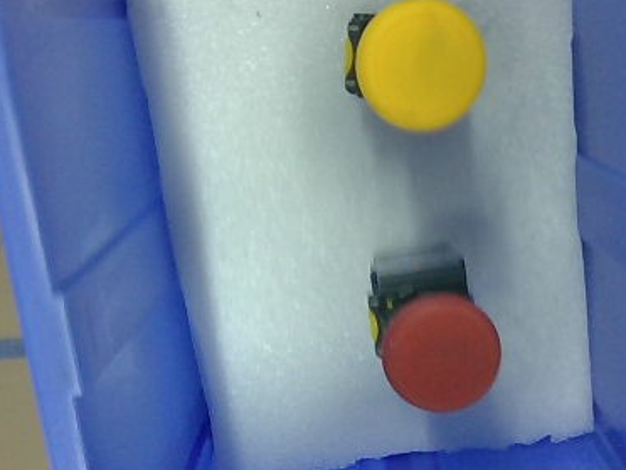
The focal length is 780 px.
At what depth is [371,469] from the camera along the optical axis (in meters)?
0.34

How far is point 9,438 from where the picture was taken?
38.4cm

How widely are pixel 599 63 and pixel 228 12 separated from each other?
14.0 centimetres

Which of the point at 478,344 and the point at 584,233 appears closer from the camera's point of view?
the point at 478,344

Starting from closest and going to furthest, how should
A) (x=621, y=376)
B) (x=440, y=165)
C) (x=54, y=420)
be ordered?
(x=54, y=420) → (x=621, y=376) → (x=440, y=165)

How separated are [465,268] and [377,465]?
95 mm

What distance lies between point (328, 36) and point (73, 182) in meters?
0.12

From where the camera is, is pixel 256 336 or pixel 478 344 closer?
pixel 478 344

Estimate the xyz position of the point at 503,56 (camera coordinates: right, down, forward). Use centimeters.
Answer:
(7.4, -6.9, 29.9)

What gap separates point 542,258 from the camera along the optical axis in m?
0.32

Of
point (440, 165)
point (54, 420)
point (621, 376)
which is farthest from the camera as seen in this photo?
point (440, 165)

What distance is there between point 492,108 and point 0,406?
26.7cm

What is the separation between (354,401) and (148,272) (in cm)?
10.5

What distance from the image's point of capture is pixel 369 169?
0.31 metres

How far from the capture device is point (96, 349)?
0.24 meters

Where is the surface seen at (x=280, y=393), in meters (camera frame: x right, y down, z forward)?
(-0.014, 0.067, 0.335)

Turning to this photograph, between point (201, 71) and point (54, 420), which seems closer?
point (54, 420)

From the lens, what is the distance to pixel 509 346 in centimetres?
32.6

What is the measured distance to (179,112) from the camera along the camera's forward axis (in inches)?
12.23

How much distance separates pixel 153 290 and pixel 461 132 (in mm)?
134

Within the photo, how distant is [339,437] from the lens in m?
0.34

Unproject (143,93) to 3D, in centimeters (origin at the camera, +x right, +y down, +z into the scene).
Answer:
(-6.8, -5.7, 31.4)

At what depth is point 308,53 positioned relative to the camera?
0.993 feet
